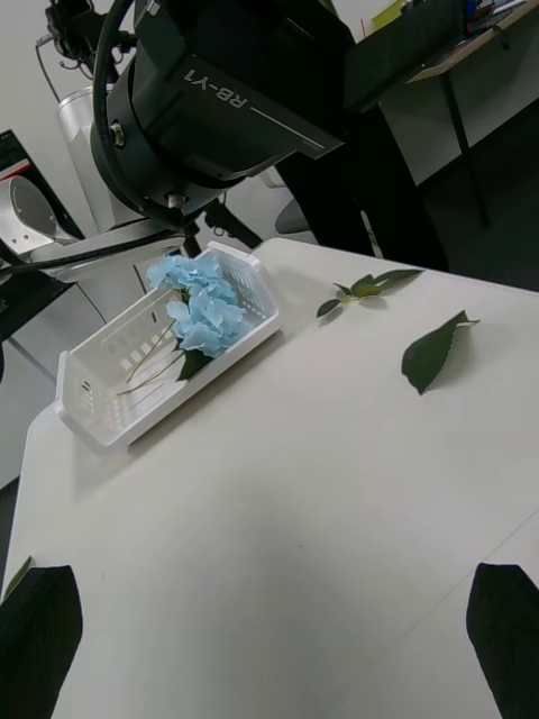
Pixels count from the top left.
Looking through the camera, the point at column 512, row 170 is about 2.26 m away.
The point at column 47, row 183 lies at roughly 1.96 m from the camera.
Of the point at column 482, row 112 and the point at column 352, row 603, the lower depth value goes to the point at column 352, row 603.
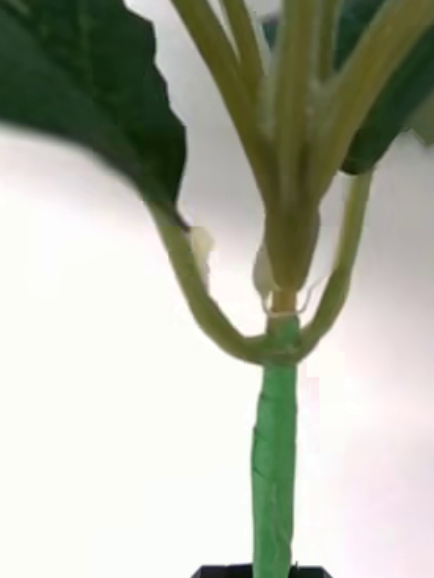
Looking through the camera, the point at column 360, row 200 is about 0.18 m away.
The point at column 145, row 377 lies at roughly 0.23 m from the camera.
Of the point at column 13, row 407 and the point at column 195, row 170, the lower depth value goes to the point at column 195, row 170.
